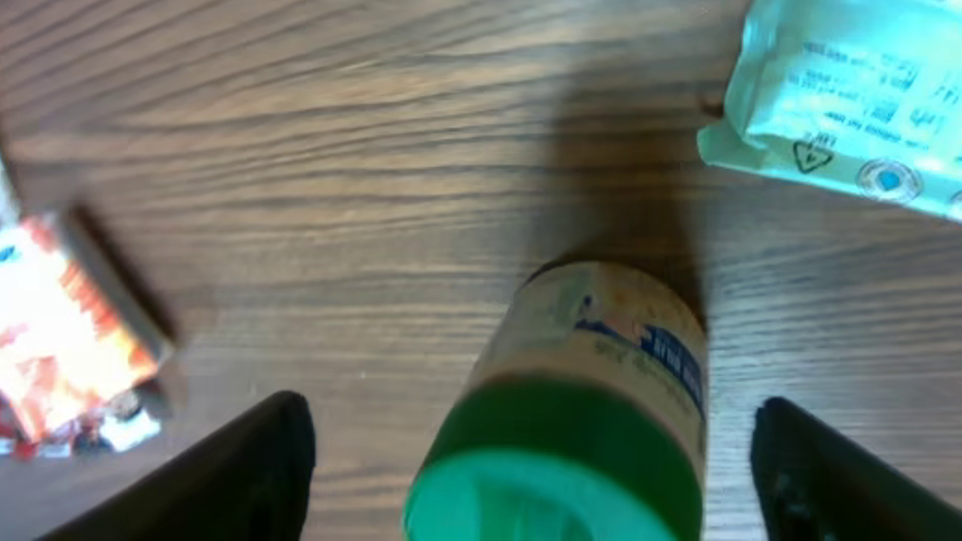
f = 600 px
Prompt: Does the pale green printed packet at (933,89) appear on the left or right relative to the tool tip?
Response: right

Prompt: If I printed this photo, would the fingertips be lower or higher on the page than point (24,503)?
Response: higher

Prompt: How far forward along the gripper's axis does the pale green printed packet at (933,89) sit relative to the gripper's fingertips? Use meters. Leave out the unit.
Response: 0.056

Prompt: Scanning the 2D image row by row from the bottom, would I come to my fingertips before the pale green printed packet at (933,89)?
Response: yes

